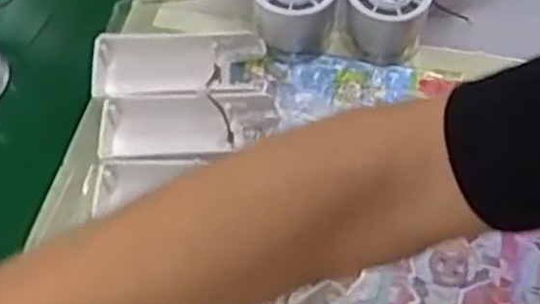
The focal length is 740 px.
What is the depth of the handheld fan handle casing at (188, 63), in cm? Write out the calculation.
Edge pixels: (93, 59), (263, 55)
Real size ≈ 11.4 cm
Apparent size = √((263 - 93)² + (59 - 55)²) = 170 px
Distance from the camera = focal length · real size / apparent size = 740 · 11.4 / 170 = 49.6 cm
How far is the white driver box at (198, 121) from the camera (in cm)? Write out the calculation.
Edge pixels: (100, 124), (276, 117)
Real size ≈ 11.3 cm
Apparent size = √((276 - 100)² + (124 - 117)²) = 176 px
Distance from the camera = focal length · real size / apparent size = 740 · 11.3 / 176 = 47.5 cm
